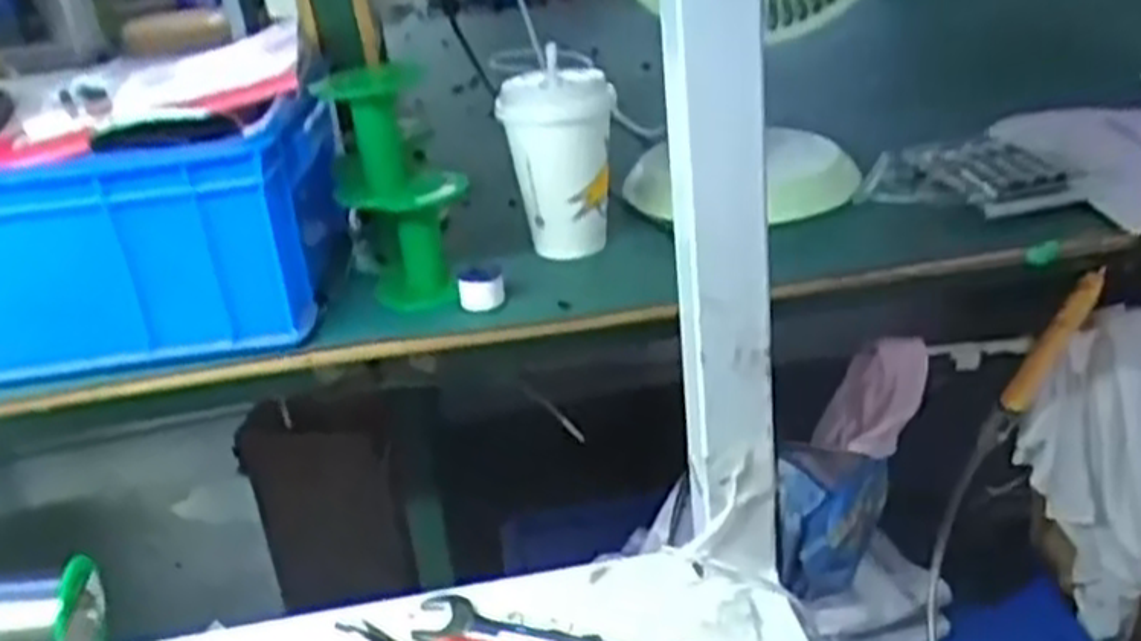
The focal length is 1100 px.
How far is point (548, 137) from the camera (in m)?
0.70
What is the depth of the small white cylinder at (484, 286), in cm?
69.1
